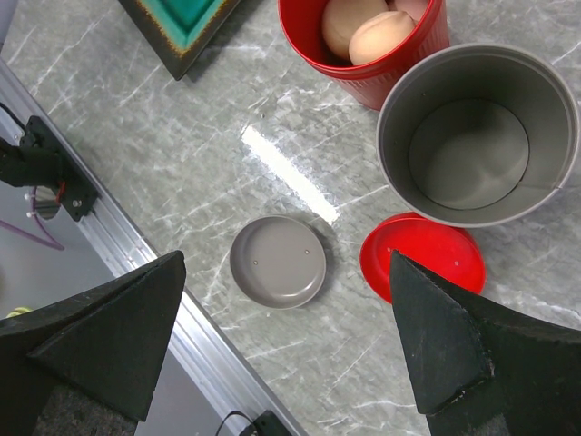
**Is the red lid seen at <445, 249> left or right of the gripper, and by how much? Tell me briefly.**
5.7 inches right, approximately.

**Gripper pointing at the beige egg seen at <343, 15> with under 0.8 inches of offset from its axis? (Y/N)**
N

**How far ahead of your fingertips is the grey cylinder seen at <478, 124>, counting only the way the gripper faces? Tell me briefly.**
7.7 inches along the approach axis.

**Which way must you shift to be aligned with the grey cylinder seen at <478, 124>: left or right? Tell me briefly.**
The grey cylinder seen at <478, 124>? right.

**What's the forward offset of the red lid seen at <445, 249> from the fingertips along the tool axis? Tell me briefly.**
I'd say 4.3 inches.

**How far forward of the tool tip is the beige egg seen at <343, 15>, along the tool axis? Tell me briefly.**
Estimated 9.0 inches.

